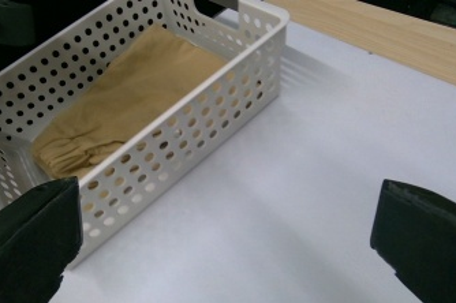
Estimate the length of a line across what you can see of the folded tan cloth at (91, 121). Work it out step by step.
Physical size ≈ 21.9 cm
Edge pixels: (38, 164), (189, 44)
Size in the image = √((189 − 38)² + (164 − 44)²) = 193 px
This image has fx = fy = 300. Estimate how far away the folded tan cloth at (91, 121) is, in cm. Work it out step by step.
Depth = focal length × physical size / size in the image = 300 × 21.9 / 193 = 34.0 cm
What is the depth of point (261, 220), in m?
0.241
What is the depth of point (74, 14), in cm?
39.7
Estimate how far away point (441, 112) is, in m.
0.248
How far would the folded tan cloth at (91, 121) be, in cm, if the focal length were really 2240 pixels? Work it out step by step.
Depth = focal length × physical size / size in the image = 2240 × 21.9 / 193 = 254.2 cm
